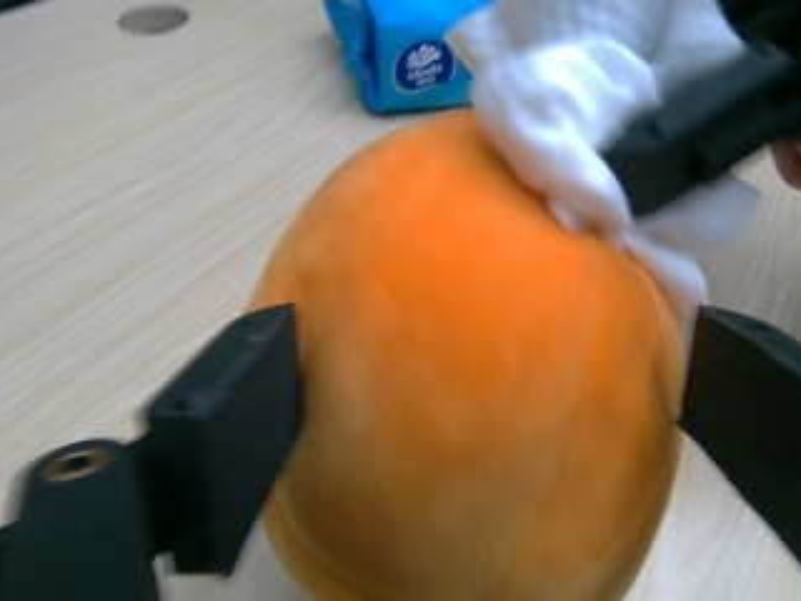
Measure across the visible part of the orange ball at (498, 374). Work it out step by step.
Physical span ≈ 6.8 cm
Edge pixels: (301, 337), (680, 409)
Span in pixels = sqrt((680 - 301)^2 + (409 - 337)^2) = 386 px
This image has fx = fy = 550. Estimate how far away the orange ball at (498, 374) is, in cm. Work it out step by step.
Distance from the camera = focal length * physical span / span in pixels = 550 * 6.8 / 386 = 9.7 cm
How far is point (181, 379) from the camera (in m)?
0.07
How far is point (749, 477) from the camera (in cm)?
8.1
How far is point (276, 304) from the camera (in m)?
0.10
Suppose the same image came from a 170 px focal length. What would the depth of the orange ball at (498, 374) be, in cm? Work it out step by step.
Distance from the camera = focal length * physical span / span in pixels = 170 * 6.8 / 386 = 3.0 cm
